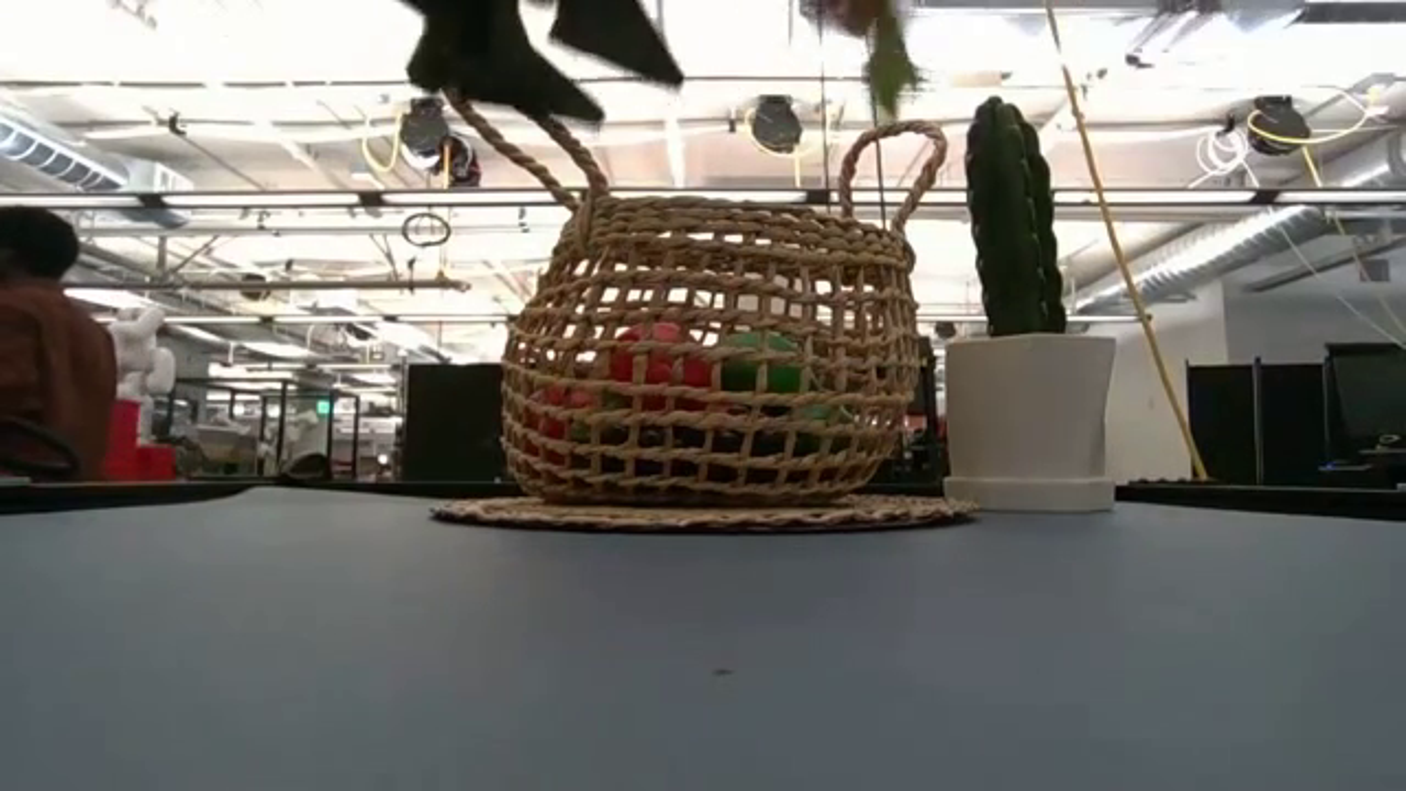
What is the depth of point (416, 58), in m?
0.379
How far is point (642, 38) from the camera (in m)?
0.321
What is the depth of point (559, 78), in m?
0.398
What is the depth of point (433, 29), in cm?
33.5
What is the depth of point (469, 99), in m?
0.393
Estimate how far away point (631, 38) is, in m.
0.316
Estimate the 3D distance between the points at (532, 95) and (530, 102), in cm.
0.4
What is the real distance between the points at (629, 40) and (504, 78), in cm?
10.2
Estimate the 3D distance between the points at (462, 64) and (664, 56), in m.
0.117
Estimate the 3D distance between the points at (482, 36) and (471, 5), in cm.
7.9
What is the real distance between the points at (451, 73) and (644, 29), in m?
0.120
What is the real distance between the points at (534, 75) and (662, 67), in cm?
9.6
